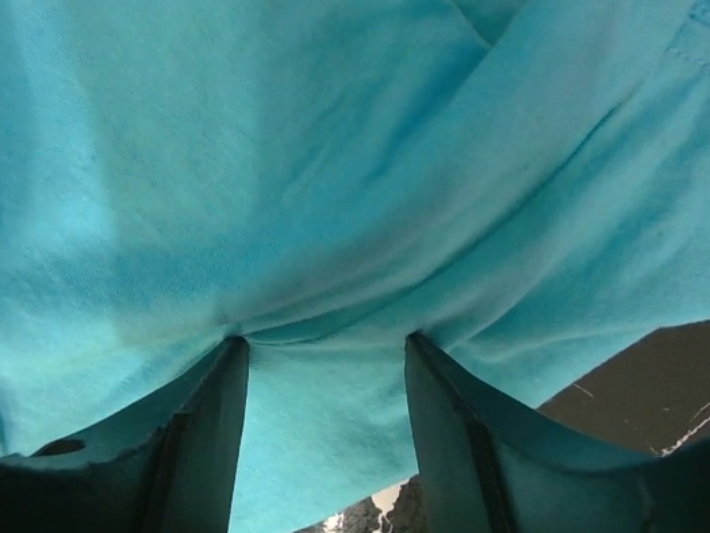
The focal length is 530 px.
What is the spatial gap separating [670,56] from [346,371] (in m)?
0.107

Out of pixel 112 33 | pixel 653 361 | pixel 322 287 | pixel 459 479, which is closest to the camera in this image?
pixel 459 479

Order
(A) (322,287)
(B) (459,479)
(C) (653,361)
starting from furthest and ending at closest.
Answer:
1. (C) (653,361)
2. (A) (322,287)
3. (B) (459,479)

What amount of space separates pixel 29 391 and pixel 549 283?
0.146 metres

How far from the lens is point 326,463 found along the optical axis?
16.3cm

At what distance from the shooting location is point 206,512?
96mm

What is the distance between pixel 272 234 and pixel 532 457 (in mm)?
84

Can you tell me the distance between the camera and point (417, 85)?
0.116m

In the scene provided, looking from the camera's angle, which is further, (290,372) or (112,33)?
(290,372)

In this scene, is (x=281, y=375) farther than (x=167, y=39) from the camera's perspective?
Yes

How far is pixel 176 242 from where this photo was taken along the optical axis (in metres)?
0.130

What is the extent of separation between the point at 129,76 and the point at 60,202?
0.036 metres

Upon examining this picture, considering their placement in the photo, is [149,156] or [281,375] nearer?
[149,156]

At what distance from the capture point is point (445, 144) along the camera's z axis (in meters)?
0.115

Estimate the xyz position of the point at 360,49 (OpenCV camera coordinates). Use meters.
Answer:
(0.001, -0.046, 0.114)

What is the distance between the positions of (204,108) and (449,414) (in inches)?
3.26

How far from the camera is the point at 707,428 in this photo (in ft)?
0.575

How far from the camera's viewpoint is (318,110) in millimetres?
119

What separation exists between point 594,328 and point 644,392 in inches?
1.86

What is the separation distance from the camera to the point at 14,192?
0.123m

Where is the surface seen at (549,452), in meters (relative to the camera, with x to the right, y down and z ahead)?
(0.025, 0.024, 0.068)

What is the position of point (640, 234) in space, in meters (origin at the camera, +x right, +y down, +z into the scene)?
(0.068, -0.008, 0.129)

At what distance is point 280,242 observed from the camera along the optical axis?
12.8 centimetres
